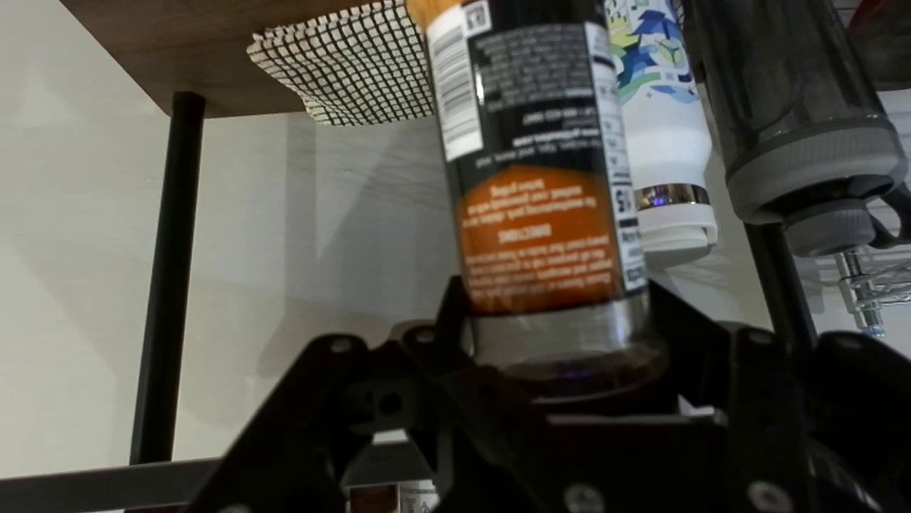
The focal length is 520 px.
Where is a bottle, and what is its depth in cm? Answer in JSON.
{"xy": [523, 77], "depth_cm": 12.1}
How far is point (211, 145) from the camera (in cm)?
60.3
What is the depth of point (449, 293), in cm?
14.5
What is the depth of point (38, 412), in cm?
54.9
